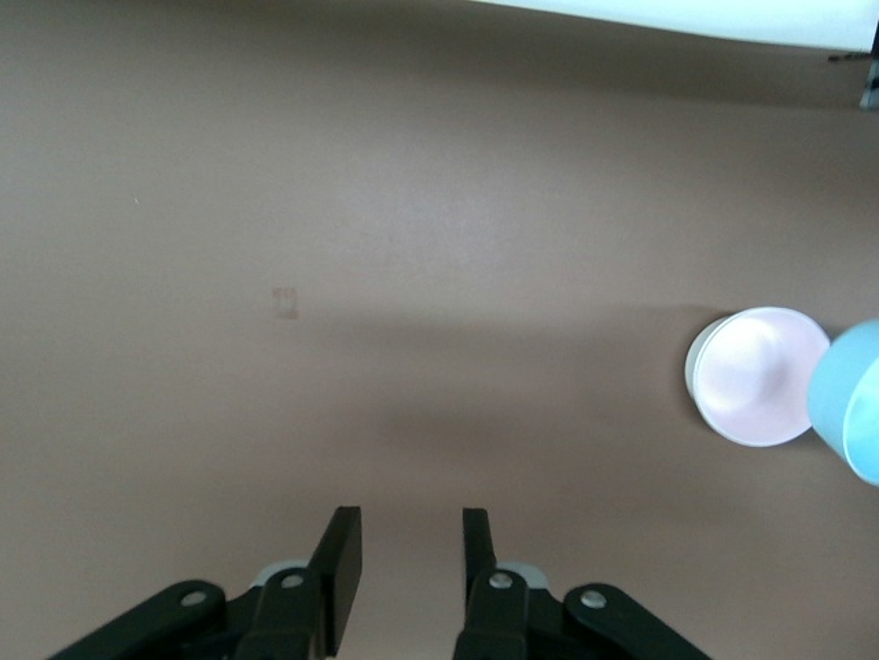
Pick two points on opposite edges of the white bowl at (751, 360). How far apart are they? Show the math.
Actual size ≈ 12.3 cm
Edges: (736, 441), (768, 306)
Apparent size = √((768 - 736)² + (441 - 306)²) = 139 px
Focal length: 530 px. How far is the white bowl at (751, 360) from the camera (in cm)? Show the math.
Depth = focal length × actual size / apparent size = 530 × 12.3 / 139 = 46.9 cm
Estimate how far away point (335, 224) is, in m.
0.48
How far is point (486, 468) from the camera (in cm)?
51.0
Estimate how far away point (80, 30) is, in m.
0.46
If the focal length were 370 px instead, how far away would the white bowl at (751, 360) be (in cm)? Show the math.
Depth = focal length × actual size / apparent size = 370 × 12.3 / 139 = 32.7 cm
